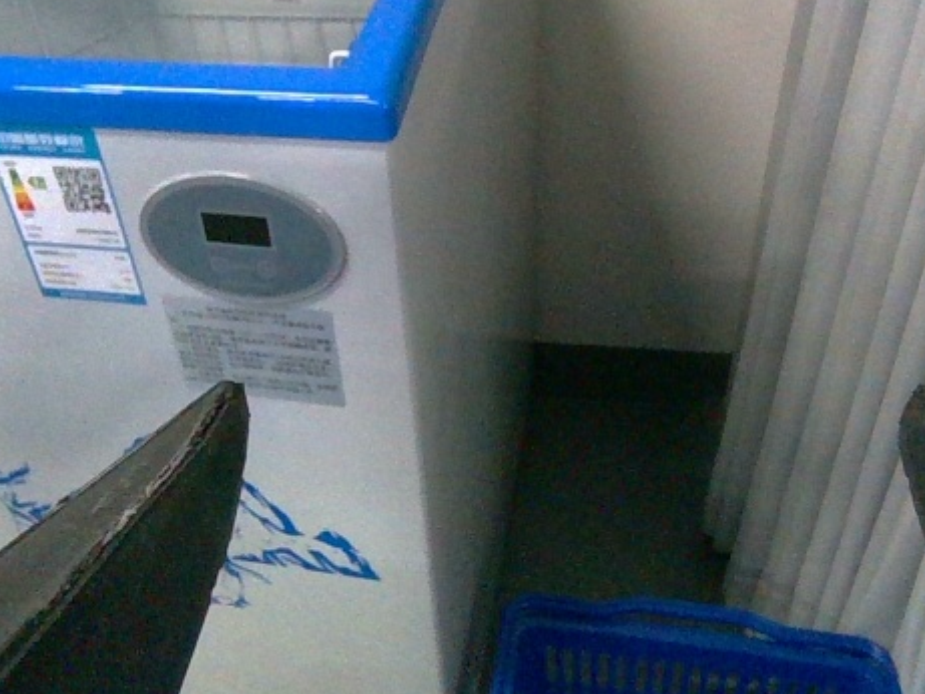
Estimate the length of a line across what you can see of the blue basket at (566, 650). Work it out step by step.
Real size ~ 34.5 cm
Edge pixels: (498, 650), (883, 650)
Size in the image = 883 - 498 = 385 px
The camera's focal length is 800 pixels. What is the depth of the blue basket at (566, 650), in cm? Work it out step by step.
Distance = focal length * real size / size in the image = 800 * 34.5 / 385 = 71.7 cm
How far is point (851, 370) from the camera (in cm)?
70.1
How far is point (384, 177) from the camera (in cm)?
39.7
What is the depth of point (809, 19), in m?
0.749
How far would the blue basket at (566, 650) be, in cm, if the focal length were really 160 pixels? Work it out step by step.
Distance = focal length * real size / size in the image = 160 * 34.5 / 385 = 14.3 cm
